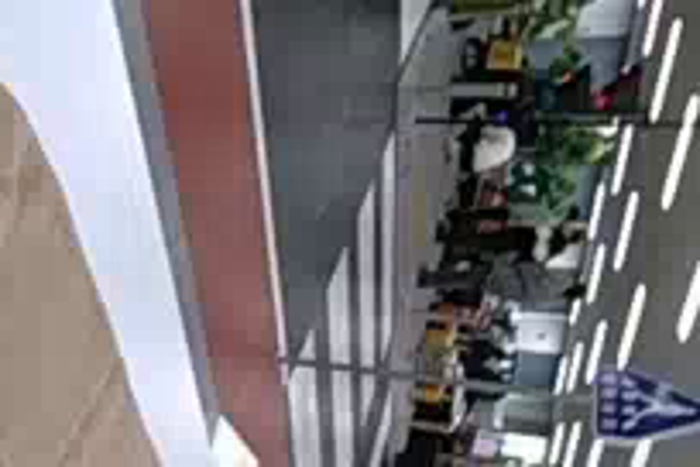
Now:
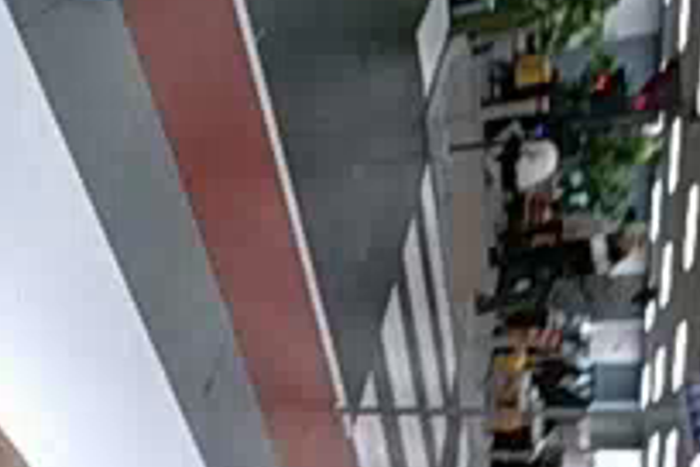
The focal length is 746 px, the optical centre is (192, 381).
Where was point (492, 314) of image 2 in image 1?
[432, 289]
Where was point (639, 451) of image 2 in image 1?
[545, 438]
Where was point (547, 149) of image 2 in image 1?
[506, 136]
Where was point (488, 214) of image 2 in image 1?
[442, 191]
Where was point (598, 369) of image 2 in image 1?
[521, 356]
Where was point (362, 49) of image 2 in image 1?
[346, 8]
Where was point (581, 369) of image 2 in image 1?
[505, 353]
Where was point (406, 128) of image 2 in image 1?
[378, 91]
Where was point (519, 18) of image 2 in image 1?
[500, 0]
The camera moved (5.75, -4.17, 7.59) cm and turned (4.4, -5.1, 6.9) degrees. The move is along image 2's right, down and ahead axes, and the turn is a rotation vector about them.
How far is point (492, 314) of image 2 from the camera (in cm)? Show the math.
In image 1: (432, 289)
Lens distortion: small
Without the rotation = (432, 289) rotated by (-4.4, 5.1, -6.9) degrees = (495, 312)
Parallax in x = 495 - 492 = 3 px, too small to triangulate
Depth ≈ 905.4 cm
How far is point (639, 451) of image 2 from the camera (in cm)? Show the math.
In image 1: (545, 438)
Lens distortion: small
Without the rotation = (545, 438) rotated by (-4.4, 5.1, -6.9) degrees = (641, 451)
Parallax in x = 641 - 639 = 2 px, too small to triangulate
Depth ≈ 887.0 cm
